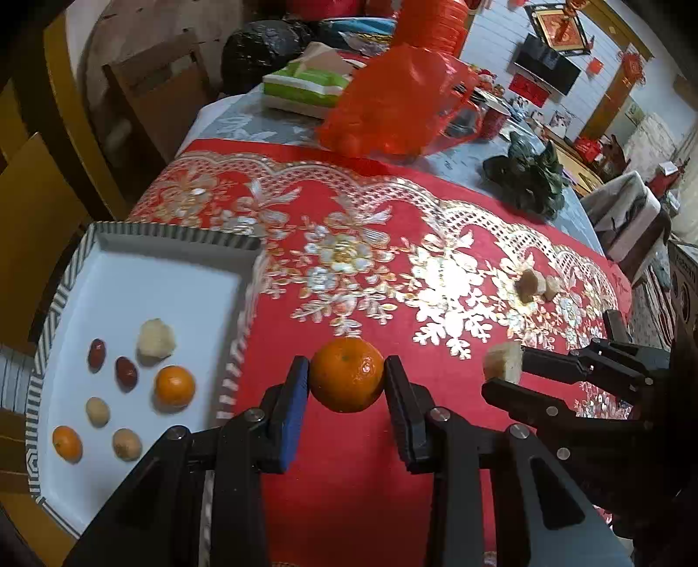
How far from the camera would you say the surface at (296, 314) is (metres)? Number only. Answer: 0.224
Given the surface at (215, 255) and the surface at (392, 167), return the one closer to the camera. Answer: surface at (215, 255)
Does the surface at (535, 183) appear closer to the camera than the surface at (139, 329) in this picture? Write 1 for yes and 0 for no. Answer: 0
